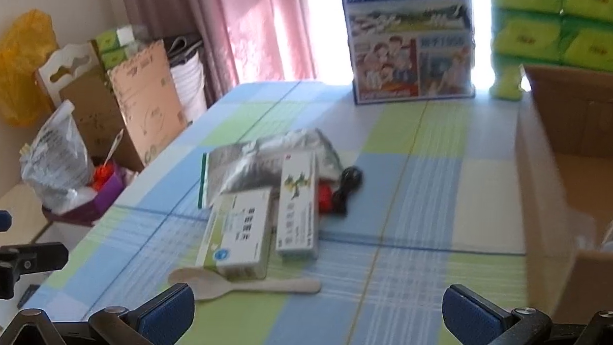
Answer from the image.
Could you tell me the width of the white pill box seen at (298, 212)?
1. 64 millimeters
2. 151 millimeters
3. 42 millimeters
4. 99 millimeters

3

How distant is the white pill box seen at (298, 212) from the cardboard box seen at (575, 159)?
1. 723 millimeters
2. 390 millimeters

2

Give the depth of the cardboard box seen at (575, 159) relative to the camera.
1. 445 millimeters
2. 1938 millimeters
3. 1187 millimeters
4. 727 millimeters

1

